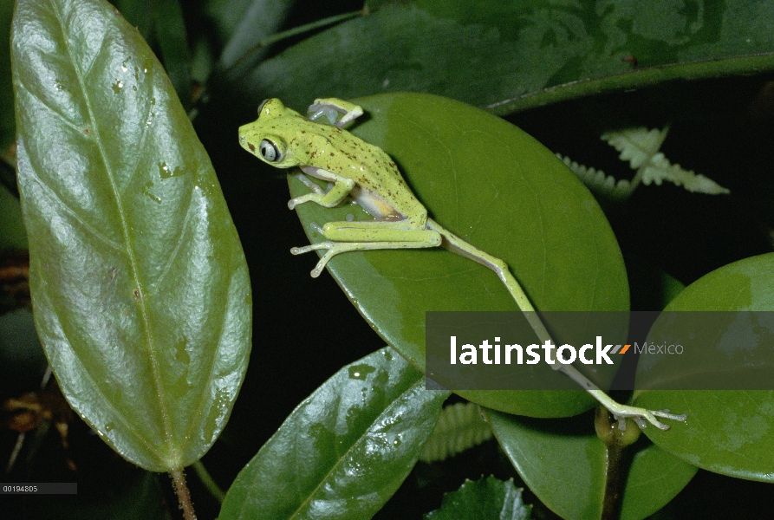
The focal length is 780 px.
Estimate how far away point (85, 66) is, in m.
0.122
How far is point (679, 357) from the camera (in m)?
0.132
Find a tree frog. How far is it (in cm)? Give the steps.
Position in the image: (381, 202)
Opposite edges: (260, 112), (666, 427)
Size in the image = sqrt((666 - 260)^2 + (427 - 112)^2) = 514 px
Physical size: about 10.0 cm
Depth = focal length * physical size / size in the image = 780 * 10.0 / 514 = 15.2 cm
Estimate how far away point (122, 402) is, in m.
0.127
